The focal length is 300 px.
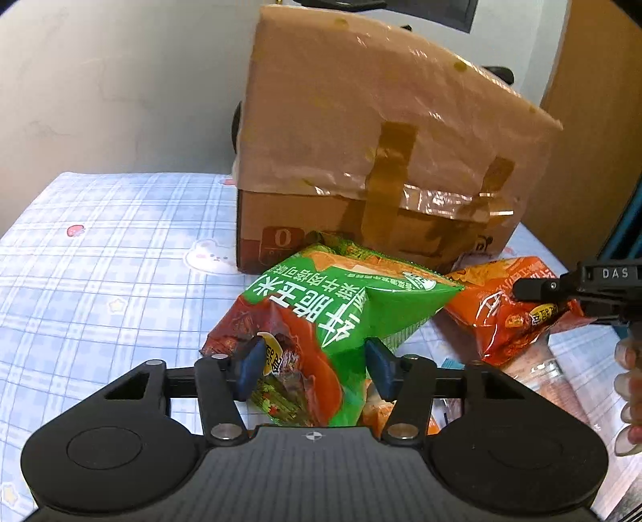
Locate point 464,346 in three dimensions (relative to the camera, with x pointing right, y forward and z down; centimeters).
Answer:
(12.7, 22.9, 6.6)

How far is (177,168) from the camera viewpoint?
113.2 centimetres

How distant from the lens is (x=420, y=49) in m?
0.144

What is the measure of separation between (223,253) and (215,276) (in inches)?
1.26

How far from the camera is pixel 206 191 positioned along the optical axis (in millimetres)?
352

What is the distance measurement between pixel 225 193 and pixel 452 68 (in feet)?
0.964

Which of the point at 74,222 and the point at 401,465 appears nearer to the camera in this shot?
the point at 401,465

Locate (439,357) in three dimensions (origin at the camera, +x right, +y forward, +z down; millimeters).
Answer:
(97, 216, 70)

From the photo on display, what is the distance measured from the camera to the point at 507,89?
0.529 feet

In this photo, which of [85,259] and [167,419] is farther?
[85,259]

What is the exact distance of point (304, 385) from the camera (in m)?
0.121

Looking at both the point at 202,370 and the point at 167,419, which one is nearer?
the point at 167,419

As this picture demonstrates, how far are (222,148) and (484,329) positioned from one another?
141.9 centimetres

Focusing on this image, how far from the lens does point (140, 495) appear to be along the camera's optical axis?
34 mm

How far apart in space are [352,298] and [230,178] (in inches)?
12.90

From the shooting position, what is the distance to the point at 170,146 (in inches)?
41.02

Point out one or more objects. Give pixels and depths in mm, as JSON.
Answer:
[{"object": "checked cloth", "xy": [100, 261], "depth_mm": 226}, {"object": "green bag", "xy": [345, 309], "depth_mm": 129}]

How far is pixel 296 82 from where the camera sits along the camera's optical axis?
0.513ft
